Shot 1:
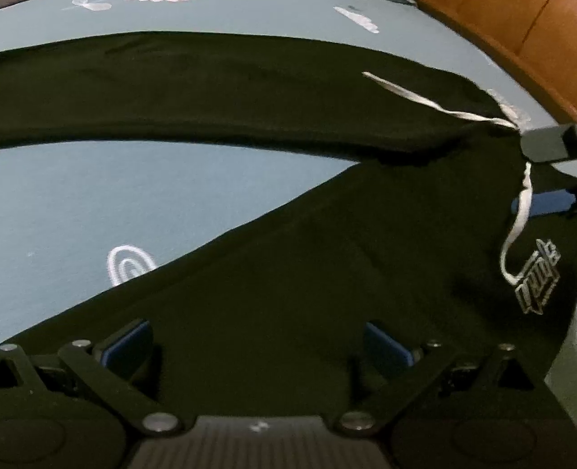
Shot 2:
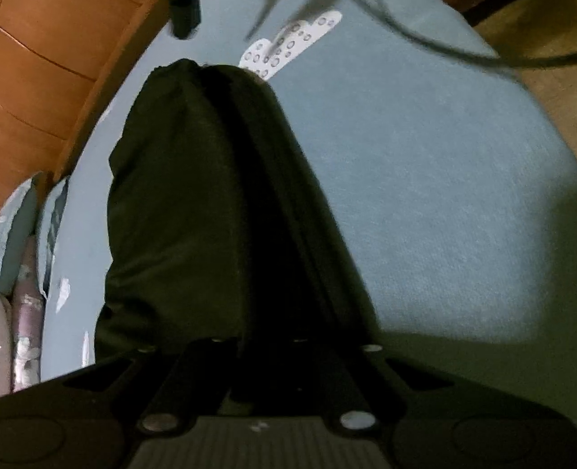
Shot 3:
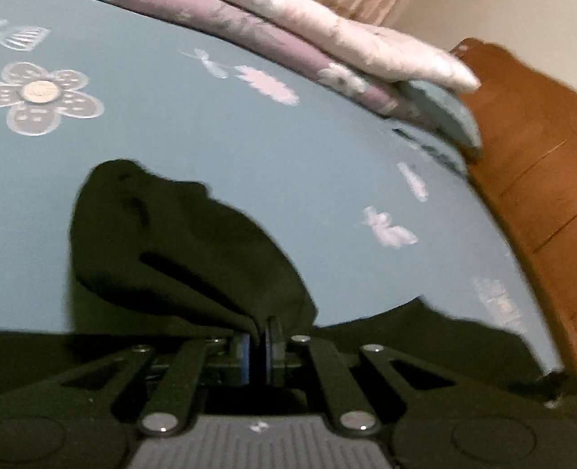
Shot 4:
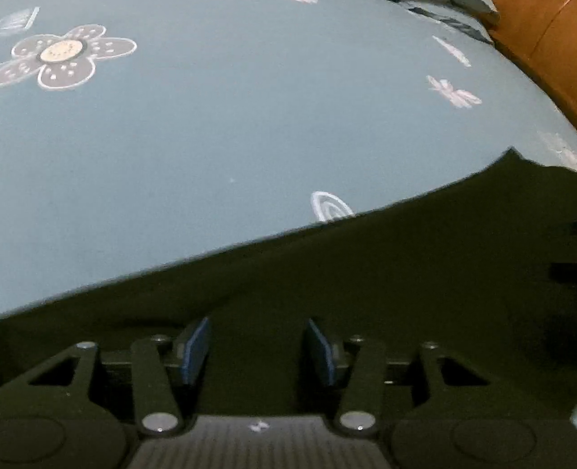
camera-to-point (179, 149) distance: 22 centimetres
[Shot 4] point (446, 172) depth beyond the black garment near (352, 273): 11 centimetres
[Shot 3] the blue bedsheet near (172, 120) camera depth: 40 centimetres
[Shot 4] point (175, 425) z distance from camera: 6 centimetres
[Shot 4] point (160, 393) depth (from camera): 7 centimetres
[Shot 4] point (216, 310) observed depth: 15 centimetres
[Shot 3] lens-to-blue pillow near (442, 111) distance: 100 centimetres
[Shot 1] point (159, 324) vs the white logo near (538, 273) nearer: Point (159, 324)
